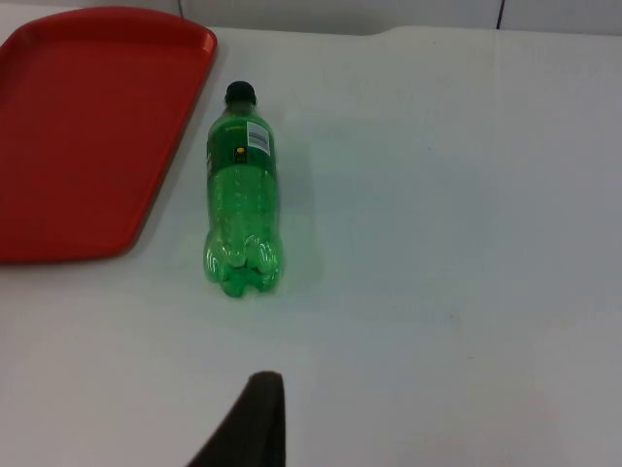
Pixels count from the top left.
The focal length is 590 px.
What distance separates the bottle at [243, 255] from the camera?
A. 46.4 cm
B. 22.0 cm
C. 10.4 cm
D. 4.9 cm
A
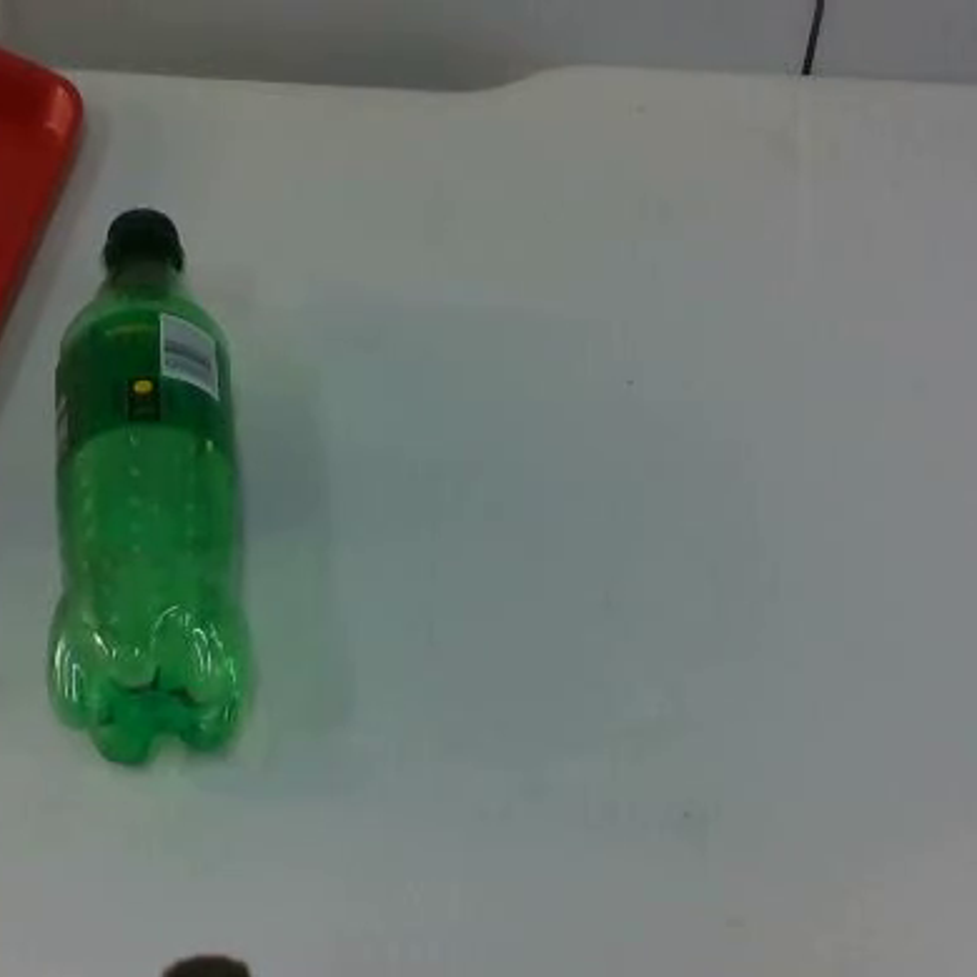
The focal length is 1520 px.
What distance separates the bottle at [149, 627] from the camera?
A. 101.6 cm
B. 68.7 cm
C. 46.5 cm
C
